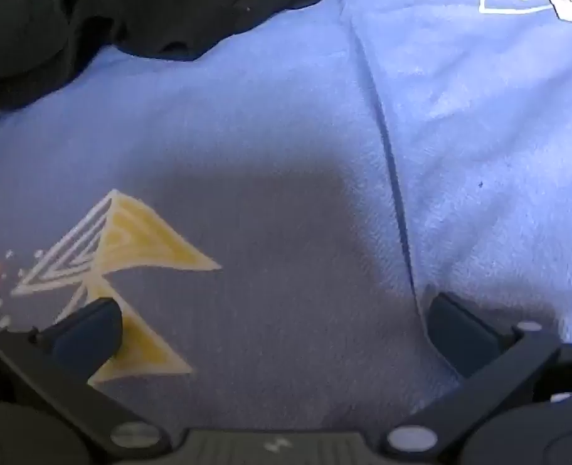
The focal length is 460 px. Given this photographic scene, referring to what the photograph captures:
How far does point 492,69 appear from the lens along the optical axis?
242 mm

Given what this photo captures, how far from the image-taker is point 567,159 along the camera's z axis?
188 millimetres

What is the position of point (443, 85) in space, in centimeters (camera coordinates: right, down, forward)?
(8.9, -8.1, 24.1)

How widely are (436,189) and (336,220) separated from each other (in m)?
0.046

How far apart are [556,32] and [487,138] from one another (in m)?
0.132

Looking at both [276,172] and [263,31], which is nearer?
[276,172]

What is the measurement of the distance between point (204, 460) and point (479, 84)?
0.243 m

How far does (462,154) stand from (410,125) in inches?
1.29

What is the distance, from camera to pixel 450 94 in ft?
0.768

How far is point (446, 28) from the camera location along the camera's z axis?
0.918 ft

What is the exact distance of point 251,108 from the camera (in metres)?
0.262

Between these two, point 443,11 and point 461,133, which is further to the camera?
point 443,11

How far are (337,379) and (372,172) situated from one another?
0.320 ft

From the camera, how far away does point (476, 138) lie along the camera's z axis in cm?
20.8

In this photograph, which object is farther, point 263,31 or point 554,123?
point 263,31

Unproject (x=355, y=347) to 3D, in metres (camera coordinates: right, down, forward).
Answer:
(0.025, 0.041, 0.163)

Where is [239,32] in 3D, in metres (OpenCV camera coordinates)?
(-0.034, -0.149, 0.325)

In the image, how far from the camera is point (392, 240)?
0.186 metres

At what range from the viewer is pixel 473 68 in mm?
245

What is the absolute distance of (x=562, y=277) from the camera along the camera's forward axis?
160mm
